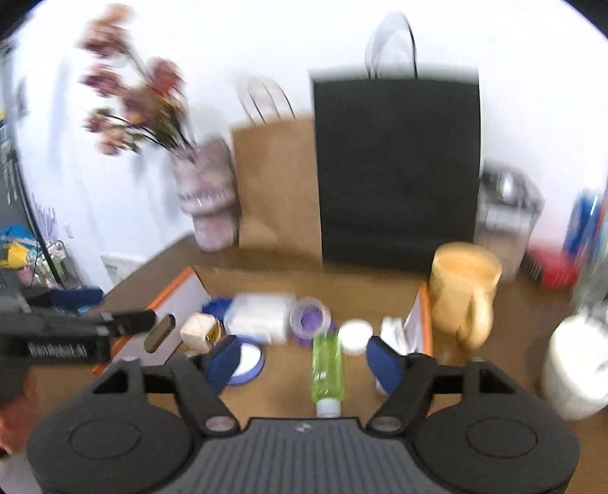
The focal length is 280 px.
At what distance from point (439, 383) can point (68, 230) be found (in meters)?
1.827

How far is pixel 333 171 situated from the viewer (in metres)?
0.424

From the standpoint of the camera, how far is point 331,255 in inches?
19.80

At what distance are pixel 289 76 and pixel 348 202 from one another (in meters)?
0.283

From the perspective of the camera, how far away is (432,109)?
0.311 meters

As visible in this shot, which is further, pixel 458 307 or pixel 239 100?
pixel 239 100

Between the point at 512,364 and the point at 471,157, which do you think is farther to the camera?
the point at 471,157

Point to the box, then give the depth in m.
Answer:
(425, 315), 0.274 m

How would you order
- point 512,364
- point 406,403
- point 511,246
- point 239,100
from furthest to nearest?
point 239,100 > point 511,246 > point 512,364 > point 406,403

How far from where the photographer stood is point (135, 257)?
99.9 cm

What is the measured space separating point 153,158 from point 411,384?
860mm

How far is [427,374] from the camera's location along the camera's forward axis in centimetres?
7.9

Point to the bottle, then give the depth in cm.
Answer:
(326, 366), 28.2 cm

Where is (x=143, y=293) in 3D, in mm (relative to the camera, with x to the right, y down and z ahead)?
(-323, 39, 498)

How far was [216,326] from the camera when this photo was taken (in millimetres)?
358

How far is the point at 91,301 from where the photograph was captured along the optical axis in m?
0.201

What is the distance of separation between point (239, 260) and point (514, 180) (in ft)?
1.777

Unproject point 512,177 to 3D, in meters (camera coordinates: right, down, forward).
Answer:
(0.349, -0.163, 0.361)

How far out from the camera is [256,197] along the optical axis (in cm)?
55.9
